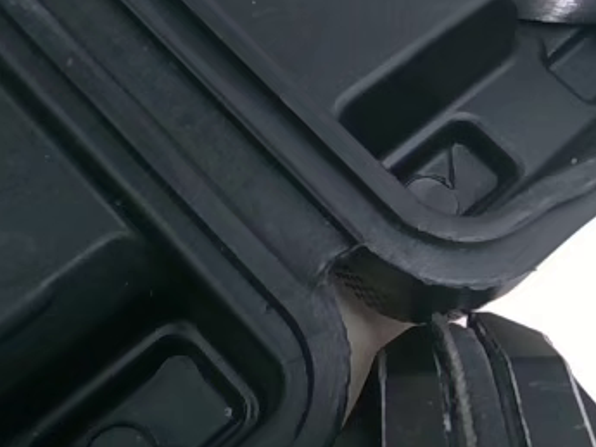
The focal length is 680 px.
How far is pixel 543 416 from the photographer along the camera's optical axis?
0.064 m

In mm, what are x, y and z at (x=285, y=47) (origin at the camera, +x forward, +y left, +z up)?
(95, 2, 23)

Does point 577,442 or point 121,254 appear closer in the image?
point 577,442

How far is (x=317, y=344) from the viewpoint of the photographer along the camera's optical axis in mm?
76

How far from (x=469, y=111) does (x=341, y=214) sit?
0.032 metres

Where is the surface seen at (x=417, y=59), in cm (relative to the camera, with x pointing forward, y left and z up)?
(9.5, -1.6, 2.2)

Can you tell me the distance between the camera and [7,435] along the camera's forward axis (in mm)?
87

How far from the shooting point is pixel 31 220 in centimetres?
8.9

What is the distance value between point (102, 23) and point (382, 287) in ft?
0.162

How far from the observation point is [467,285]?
0.078 m

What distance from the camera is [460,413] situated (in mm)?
67

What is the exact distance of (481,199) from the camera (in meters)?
0.096

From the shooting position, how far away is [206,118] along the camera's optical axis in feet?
0.291

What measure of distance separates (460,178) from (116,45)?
0.049 m

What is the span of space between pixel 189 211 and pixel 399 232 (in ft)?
0.083

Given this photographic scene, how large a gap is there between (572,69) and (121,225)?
2.80 inches

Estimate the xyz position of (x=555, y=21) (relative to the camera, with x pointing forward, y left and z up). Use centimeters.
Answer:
(10.8, -4.1, 3.2)

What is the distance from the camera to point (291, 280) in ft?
0.260

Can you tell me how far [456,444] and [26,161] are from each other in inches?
2.49

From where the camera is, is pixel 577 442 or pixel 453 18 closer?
pixel 577 442
